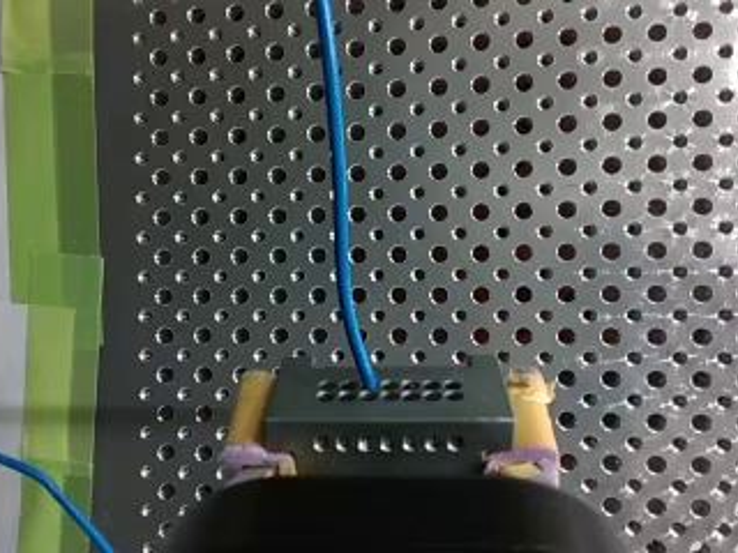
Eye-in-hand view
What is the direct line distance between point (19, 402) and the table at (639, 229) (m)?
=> 0.319 meters
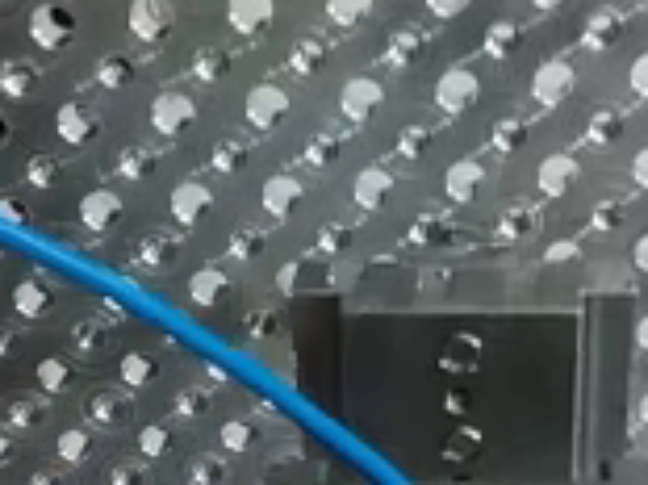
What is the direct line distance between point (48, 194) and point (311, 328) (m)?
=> 0.148 meters
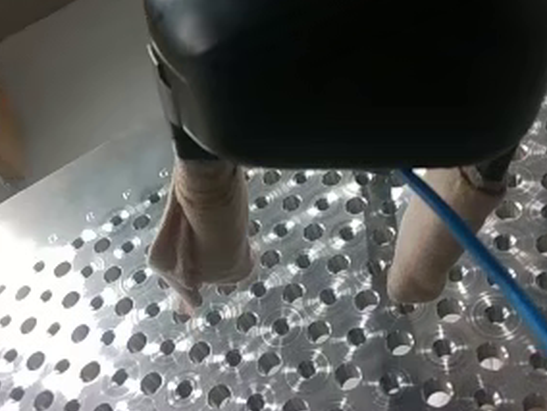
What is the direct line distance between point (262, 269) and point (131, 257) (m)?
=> 0.063 meters
